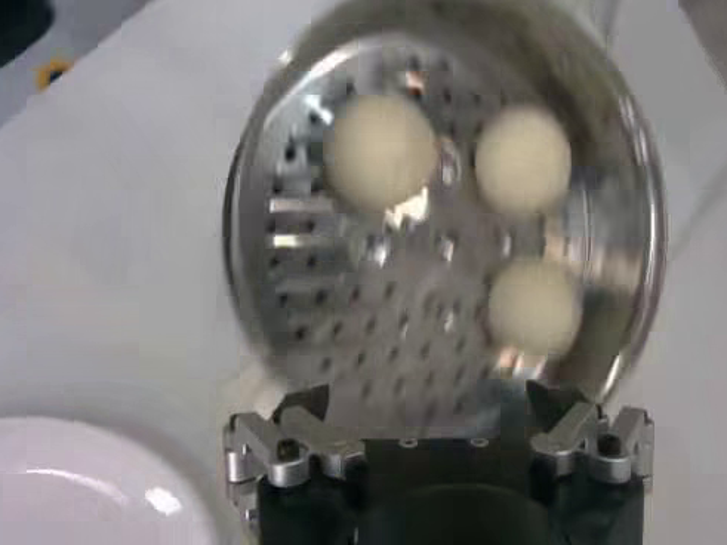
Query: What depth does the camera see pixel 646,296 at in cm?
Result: 33.0 centimeters
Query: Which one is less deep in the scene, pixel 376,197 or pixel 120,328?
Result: Pixel 376,197
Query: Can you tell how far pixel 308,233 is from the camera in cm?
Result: 32.5 centimeters
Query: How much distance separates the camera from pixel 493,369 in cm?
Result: 36.5 centimeters
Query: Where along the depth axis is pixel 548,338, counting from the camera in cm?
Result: 33.6 centimeters
